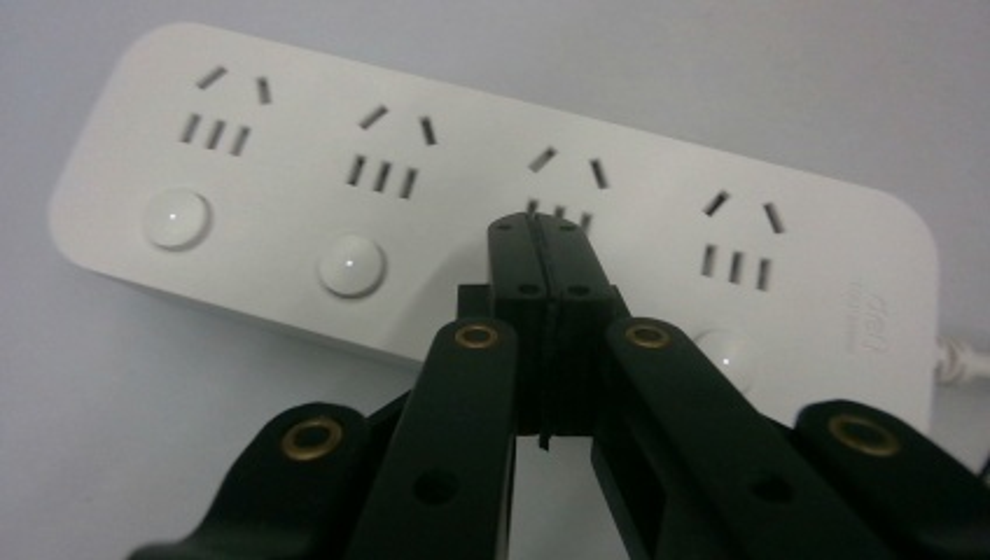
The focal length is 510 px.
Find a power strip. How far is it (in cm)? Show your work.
Pixel: (286, 185)
Endpoints: (82, 137), (933, 343)
Span in pixels = sqrt((933 - 82)**2 + (343 - 137)**2) = 876 px
Real span ~ 20.3 cm
Depth = focal length * real span / span in pixels = 510 * 20.3 / 876 = 11.8 cm
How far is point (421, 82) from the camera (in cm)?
12.6
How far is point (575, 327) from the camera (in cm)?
8.1
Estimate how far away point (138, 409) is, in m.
0.14
